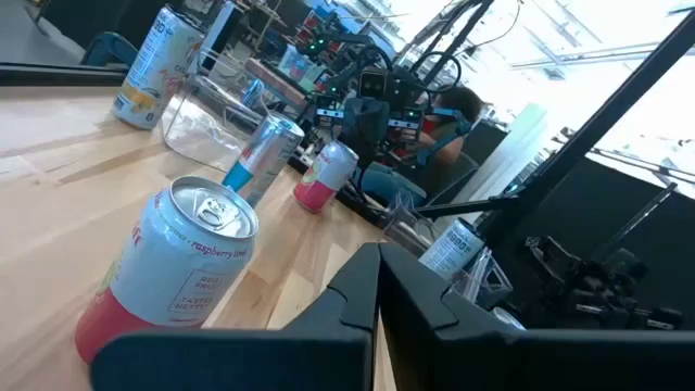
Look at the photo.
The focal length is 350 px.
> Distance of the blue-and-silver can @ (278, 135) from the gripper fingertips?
32.1 centimeters
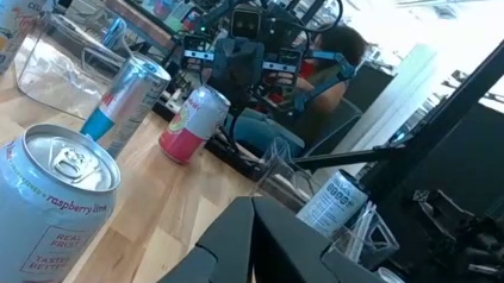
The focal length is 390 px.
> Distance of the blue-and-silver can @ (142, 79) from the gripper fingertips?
32.1 centimeters
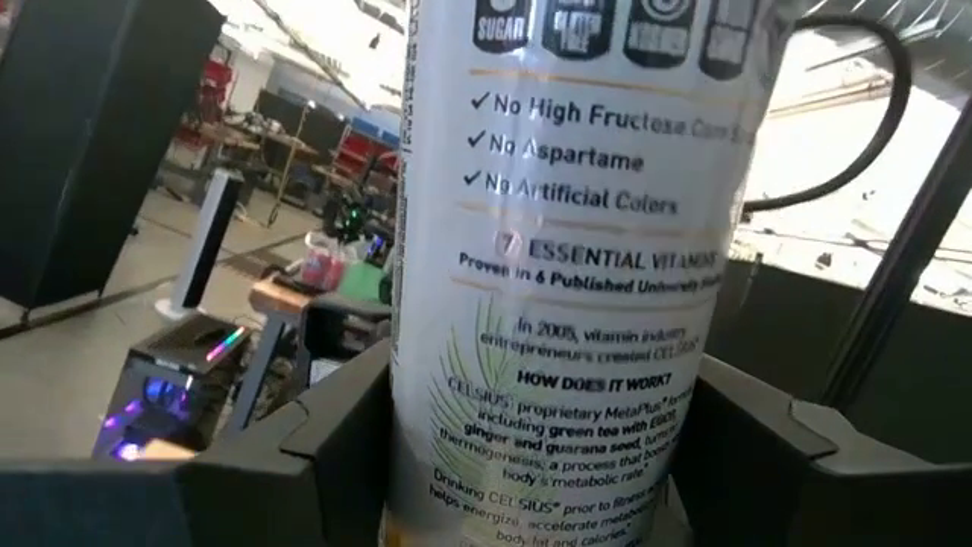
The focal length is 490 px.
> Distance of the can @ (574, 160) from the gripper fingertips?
6.0 centimeters
